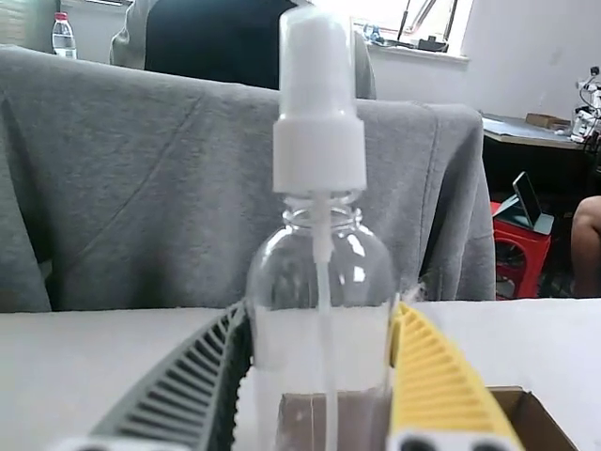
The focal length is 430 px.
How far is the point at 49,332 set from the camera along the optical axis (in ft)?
1.12

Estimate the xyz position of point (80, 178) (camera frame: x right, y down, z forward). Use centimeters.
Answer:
(-17.2, -3.5, 34.9)

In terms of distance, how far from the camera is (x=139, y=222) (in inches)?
14.56

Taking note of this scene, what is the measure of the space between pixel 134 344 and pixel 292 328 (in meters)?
0.28

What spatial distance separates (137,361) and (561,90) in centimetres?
289.3

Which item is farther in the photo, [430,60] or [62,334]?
[430,60]

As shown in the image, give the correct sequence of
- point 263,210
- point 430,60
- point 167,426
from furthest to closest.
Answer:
point 430,60 → point 263,210 → point 167,426

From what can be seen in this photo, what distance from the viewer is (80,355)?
32.0 centimetres

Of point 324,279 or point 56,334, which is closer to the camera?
point 324,279

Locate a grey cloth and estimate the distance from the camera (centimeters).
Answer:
(141, 188), 35.5 centimeters

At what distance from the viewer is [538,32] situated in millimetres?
2431

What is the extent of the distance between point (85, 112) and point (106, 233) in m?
0.10

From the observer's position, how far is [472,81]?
253.5 centimetres

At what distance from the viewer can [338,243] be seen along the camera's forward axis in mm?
100

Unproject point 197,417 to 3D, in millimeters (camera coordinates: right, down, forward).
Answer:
(-18, 37, 81)

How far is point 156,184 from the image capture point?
13.97 inches

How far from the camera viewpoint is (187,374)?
91 millimetres

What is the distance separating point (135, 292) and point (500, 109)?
2.69 meters
